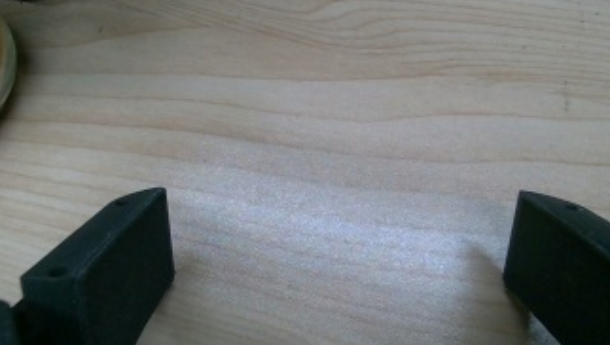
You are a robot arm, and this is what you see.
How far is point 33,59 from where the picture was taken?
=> 8.9 cm or so.
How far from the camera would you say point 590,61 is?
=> 9.2 cm.
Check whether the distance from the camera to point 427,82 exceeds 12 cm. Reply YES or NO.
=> NO.
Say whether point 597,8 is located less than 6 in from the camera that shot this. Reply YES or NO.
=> YES.
